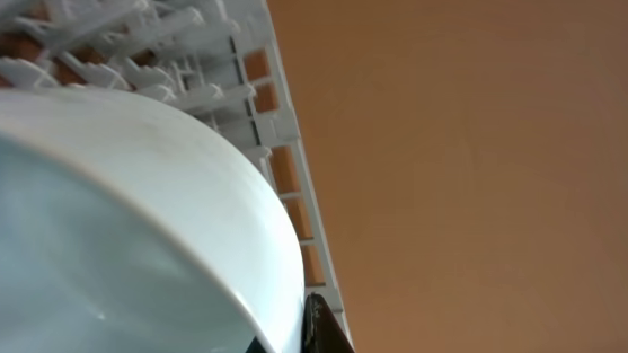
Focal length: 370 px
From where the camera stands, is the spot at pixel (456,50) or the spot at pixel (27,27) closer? spot at pixel (27,27)
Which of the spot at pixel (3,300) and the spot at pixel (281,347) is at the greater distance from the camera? spot at pixel (3,300)
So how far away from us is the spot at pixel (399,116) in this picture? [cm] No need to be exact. 49
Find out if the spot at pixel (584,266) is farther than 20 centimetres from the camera Yep.
